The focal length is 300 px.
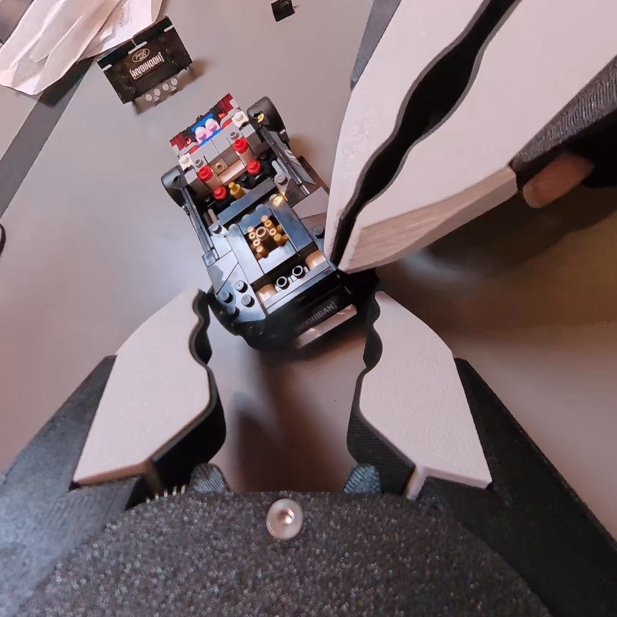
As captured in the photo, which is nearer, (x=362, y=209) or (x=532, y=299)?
(x=362, y=209)

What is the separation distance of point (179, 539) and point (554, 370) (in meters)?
0.143

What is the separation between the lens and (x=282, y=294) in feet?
0.406

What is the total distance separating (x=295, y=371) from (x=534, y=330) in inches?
4.12

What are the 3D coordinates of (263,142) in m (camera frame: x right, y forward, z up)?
(-0.025, 0.160, 0.089)

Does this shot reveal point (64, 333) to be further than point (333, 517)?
Yes

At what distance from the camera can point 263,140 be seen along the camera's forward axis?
160 millimetres

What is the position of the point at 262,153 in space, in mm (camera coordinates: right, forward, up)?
(-26, 162, 84)

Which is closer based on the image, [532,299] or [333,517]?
[333,517]

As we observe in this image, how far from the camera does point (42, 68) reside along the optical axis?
284mm

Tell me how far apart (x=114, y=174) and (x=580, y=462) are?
31.4 cm

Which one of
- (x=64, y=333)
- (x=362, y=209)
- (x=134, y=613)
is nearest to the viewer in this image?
(x=134, y=613)

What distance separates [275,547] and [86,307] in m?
0.201

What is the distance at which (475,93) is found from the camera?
0.080 metres

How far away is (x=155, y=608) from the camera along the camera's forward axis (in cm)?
3.8

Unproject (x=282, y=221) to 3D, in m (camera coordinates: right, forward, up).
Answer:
(-0.012, 0.131, 0.038)

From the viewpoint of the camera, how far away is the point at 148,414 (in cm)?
6.7

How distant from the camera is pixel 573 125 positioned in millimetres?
69

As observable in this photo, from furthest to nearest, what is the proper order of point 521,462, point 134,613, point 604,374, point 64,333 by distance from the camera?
point 64,333, point 604,374, point 521,462, point 134,613

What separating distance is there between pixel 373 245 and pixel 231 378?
0.097m

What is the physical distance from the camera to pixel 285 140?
17.3 cm

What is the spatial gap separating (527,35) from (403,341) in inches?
3.17

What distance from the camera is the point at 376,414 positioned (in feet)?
0.237
